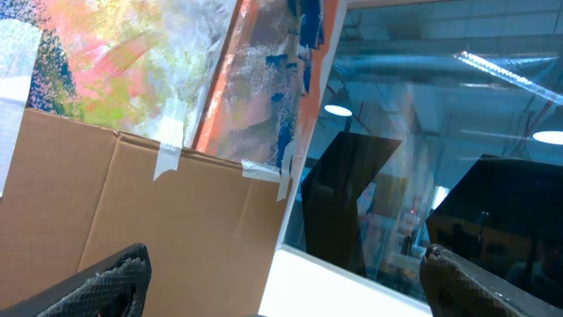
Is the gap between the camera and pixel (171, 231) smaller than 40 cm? No.
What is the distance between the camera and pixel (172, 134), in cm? 57.4 cm.
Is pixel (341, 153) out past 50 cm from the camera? Yes.
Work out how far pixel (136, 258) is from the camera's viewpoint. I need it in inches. 3.5 in.
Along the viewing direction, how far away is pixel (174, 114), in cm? 56.9 cm.
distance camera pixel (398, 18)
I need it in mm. 915 mm.
